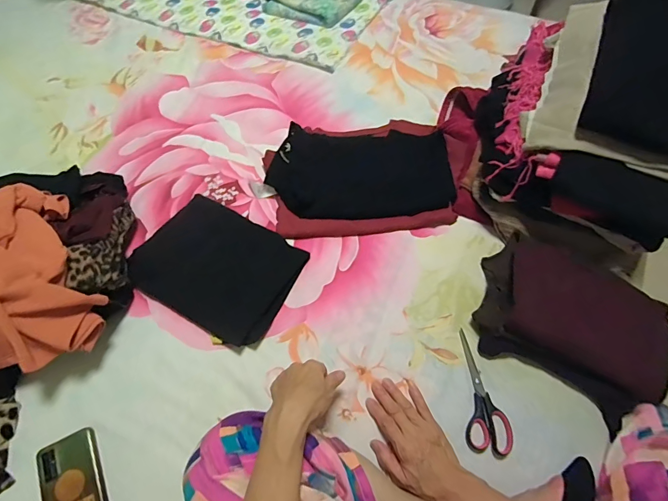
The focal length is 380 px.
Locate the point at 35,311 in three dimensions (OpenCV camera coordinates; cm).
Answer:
(-39.2, 8.0, 48.1)

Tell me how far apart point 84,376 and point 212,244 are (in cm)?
28.2

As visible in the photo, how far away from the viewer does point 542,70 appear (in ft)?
2.248

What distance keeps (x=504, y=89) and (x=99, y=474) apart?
0.897 metres

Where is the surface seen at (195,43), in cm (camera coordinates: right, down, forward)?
(-35.2, -52.3, 93.9)

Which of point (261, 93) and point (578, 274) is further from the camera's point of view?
point (261, 93)

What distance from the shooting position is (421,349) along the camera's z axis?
1.882ft

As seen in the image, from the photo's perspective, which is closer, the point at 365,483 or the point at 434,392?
the point at 365,483

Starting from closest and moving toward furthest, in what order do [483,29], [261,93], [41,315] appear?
[41,315]
[261,93]
[483,29]

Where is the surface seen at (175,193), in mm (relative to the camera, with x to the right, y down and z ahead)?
(-307, -110, 718)

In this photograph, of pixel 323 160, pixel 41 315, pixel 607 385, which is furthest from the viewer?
pixel 323 160

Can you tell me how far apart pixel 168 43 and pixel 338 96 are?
0.488 metres

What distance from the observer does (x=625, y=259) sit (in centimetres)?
61.4

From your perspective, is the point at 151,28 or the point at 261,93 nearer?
the point at 261,93

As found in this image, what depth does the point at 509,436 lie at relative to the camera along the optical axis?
52.2 centimetres

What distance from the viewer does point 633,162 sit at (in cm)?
52.6

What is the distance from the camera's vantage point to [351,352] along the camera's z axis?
1.892 ft

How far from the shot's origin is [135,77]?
88.9cm

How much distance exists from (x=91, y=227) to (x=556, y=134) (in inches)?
28.26

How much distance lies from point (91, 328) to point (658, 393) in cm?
82.3

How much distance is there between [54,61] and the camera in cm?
93.1

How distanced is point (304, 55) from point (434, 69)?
0.302m

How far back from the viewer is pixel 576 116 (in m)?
0.547
